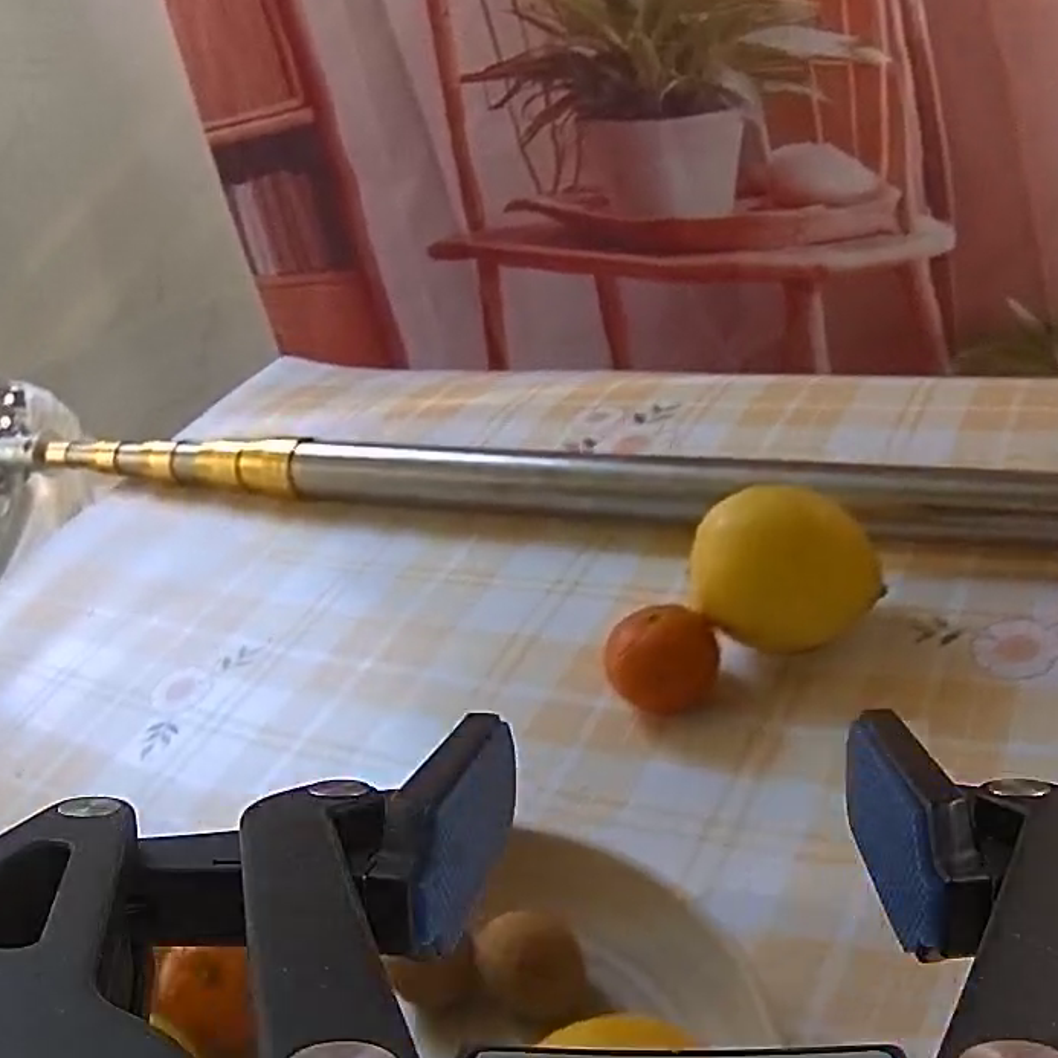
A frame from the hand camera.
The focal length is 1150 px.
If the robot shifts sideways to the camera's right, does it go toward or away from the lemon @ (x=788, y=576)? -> Toward
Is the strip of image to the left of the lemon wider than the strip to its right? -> Yes
